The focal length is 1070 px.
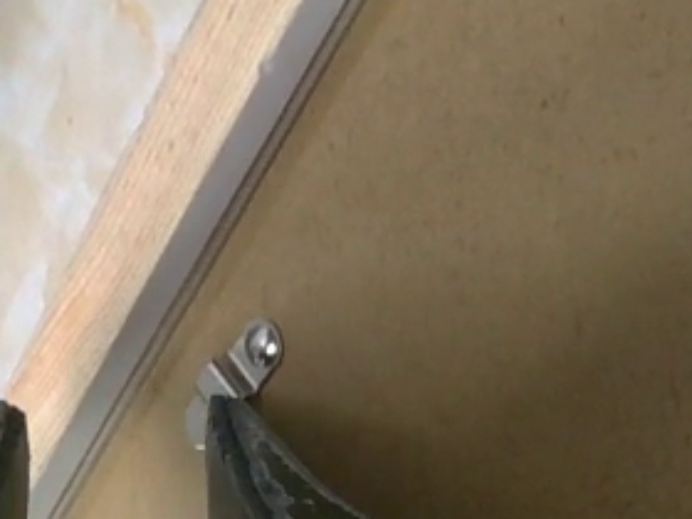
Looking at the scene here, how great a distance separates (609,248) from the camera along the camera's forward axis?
0.12 m

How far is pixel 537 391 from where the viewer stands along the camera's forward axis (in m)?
0.12

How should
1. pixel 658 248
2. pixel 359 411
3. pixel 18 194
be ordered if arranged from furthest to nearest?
pixel 18 194
pixel 359 411
pixel 658 248

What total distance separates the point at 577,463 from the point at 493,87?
43 millimetres

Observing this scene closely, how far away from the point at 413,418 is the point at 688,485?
3.2cm

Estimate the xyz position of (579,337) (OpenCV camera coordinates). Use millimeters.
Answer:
(24, 8, 121)

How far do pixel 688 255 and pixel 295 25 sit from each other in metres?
0.05

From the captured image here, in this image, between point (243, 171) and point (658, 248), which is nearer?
point (658, 248)

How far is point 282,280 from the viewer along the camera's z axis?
146 mm

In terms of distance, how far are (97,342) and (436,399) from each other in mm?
53

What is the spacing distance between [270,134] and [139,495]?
61 millimetres

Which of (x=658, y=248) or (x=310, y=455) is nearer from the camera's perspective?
(x=658, y=248)

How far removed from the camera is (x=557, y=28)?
4.84 inches

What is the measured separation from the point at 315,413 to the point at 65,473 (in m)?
0.05

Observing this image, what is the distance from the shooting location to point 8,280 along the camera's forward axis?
0.653 ft

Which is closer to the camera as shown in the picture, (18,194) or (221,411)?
(221,411)

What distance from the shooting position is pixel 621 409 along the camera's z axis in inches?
4.68

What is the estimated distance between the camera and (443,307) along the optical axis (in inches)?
5.17

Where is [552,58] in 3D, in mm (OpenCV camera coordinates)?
(22, -22, 123)

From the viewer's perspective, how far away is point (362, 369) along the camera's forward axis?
0.14 m

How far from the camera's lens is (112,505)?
16.8 centimetres

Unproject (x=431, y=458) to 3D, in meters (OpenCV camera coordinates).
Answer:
(0.010, 0.024, 0.132)

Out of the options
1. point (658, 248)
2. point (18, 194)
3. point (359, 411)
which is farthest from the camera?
point (18, 194)
